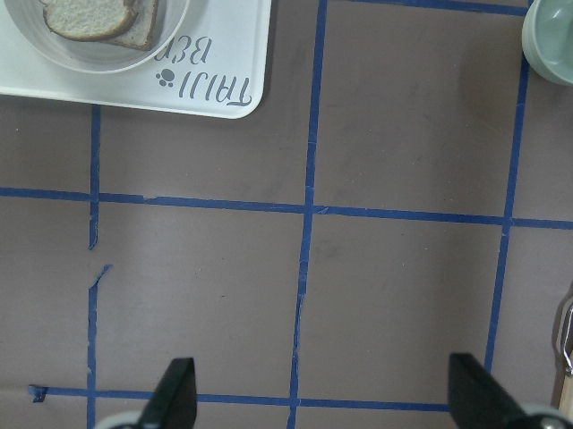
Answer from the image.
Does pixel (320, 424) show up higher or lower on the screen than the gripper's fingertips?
Lower
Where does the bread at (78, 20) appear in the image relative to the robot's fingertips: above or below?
Above
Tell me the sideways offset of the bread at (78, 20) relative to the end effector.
Left 0.224 meters
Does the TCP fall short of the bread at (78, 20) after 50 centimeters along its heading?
Nope
